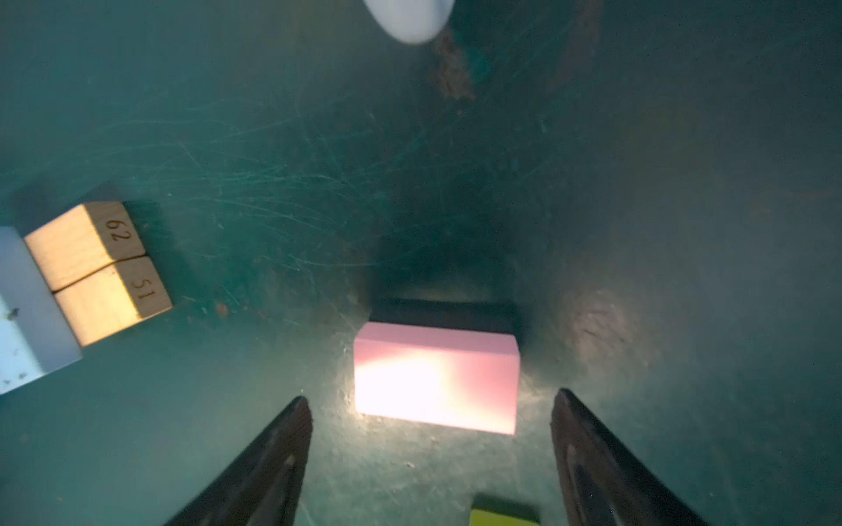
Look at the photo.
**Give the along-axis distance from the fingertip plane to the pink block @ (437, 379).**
14 mm

